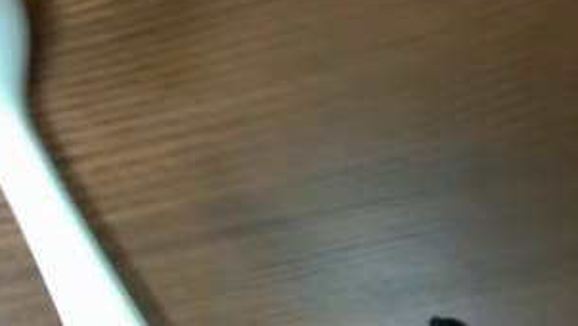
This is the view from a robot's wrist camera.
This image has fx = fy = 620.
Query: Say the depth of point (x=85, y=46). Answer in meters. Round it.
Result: 0.13 meters
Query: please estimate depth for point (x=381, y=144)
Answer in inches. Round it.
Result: 6 inches
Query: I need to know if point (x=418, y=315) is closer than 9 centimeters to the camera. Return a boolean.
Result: False
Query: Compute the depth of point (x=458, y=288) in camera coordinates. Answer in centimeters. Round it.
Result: 18 centimeters
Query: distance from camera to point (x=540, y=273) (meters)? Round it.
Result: 0.18 meters
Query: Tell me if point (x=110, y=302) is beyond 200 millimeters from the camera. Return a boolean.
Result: False
